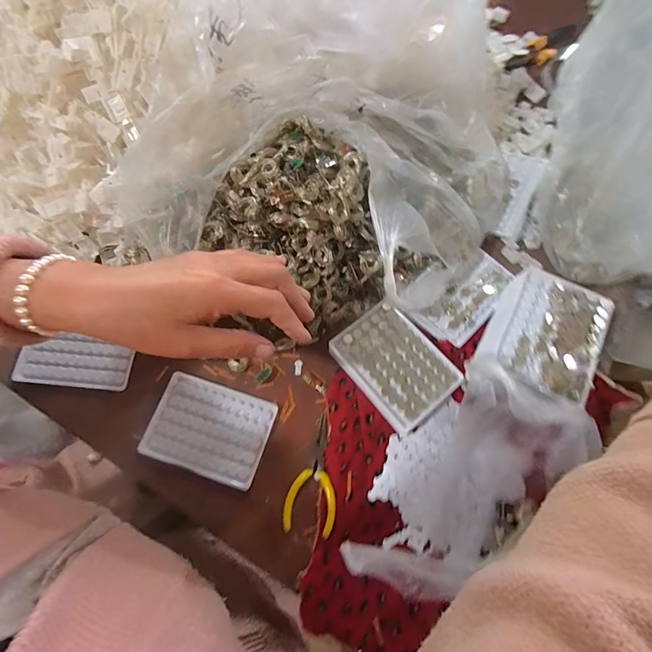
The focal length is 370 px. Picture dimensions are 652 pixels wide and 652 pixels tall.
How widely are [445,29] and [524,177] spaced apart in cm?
21.3

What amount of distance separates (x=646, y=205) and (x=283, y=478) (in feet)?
1.573

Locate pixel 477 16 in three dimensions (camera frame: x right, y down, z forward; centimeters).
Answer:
(17.6, -36.0, 43.4)

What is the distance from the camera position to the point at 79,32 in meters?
0.430

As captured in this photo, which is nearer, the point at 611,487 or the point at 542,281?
the point at 611,487

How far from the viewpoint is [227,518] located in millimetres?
405

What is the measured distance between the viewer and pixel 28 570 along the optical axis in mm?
239

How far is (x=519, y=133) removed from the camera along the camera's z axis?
575mm

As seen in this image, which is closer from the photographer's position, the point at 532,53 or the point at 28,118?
the point at 28,118

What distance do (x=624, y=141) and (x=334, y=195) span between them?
0.318 meters

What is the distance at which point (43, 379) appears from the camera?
0.441 metres

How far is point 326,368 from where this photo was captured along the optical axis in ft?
1.483

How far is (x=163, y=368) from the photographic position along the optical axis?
447 mm

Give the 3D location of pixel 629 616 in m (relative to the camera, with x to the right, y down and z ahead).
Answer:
(0.118, 0.112, 0.144)

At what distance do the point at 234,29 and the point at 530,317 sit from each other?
1.342 feet

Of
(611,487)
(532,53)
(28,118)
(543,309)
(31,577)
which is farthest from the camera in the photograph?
(532,53)

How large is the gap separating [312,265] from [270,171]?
11.4cm

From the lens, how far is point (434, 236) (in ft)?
1.482

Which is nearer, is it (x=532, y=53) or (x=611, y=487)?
(x=611, y=487)

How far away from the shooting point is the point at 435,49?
17.84 inches

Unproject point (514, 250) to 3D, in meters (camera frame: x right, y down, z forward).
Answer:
(0.258, -0.103, 0.510)

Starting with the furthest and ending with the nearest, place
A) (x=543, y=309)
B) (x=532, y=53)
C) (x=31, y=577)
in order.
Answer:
(x=532, y=53) → (x=543, y=309) → (x=31, y=577)

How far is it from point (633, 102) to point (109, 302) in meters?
0.541
